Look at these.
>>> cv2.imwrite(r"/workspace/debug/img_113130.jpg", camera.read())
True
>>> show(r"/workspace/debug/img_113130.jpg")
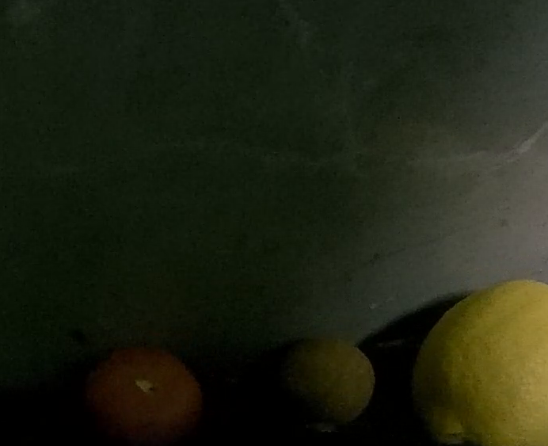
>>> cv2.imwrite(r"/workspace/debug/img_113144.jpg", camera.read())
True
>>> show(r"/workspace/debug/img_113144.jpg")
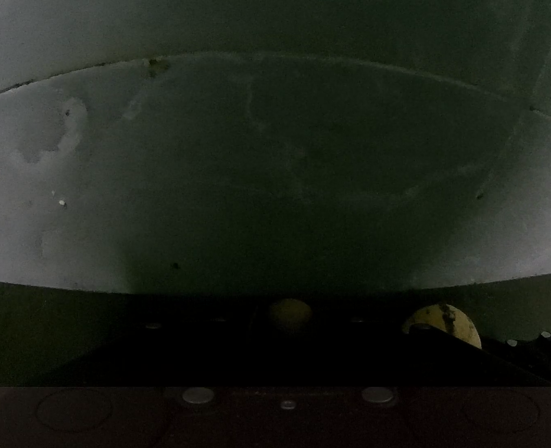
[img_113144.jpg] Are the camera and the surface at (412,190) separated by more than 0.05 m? yes
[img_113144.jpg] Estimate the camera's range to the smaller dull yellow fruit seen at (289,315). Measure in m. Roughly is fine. about 0.13 m
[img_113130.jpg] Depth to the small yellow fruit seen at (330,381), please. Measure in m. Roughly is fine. about 0.13 m
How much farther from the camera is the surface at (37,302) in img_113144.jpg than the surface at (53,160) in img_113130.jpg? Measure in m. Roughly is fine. 0.07 m
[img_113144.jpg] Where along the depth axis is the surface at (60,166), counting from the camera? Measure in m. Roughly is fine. about 0.10 m
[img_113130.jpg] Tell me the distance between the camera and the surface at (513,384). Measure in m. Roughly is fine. about 0.12 m
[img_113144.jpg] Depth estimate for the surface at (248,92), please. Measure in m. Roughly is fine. about 0.09 m
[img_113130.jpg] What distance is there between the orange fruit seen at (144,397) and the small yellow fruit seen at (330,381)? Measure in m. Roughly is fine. about 0.04 m
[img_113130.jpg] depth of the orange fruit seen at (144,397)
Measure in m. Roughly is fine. about 0.11 m
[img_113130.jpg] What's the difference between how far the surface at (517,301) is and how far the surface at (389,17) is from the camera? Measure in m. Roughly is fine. about 0.04 m
